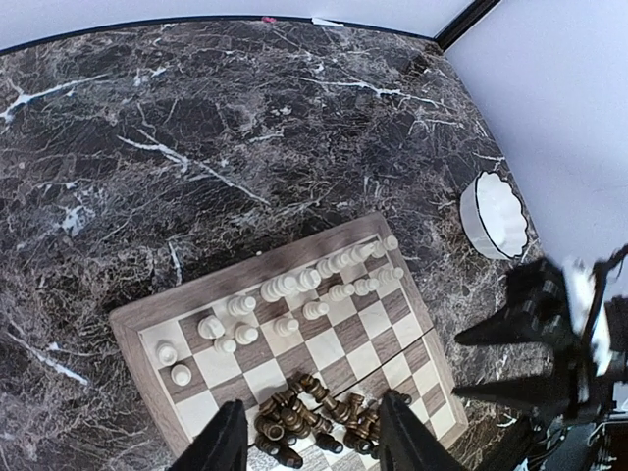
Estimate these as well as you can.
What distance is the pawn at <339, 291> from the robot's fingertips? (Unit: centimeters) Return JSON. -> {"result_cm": 21}
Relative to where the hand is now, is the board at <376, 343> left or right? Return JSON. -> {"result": "right"}
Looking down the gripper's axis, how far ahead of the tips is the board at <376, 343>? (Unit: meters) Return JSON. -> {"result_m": 0.18}
